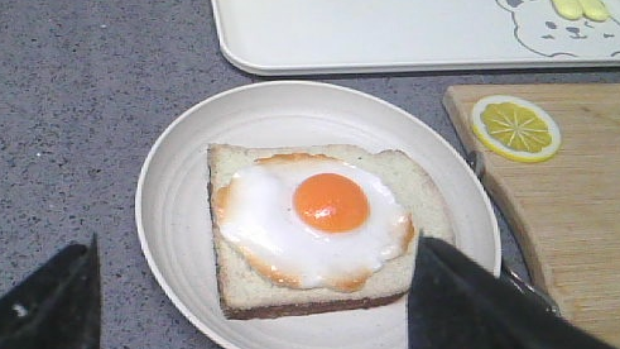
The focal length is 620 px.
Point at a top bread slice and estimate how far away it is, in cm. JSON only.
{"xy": [249, 296], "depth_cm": 30.6}
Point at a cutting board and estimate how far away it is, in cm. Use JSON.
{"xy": [577, 209], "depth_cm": 37.2}
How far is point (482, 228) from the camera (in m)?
0.34
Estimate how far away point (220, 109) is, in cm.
39.0
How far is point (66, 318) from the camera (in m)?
0.09
